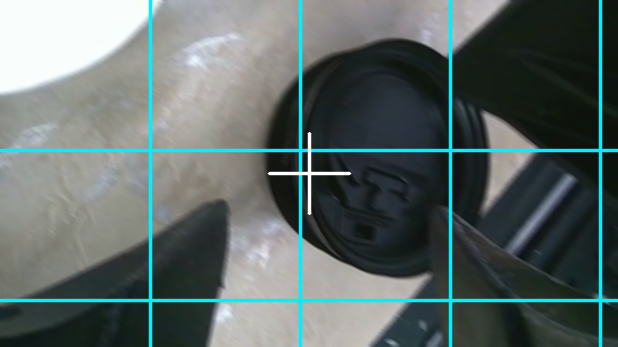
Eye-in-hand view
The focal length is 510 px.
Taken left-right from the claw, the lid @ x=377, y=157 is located 1.8 centimetres right.
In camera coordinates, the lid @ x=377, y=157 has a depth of 21.0 centimetres.
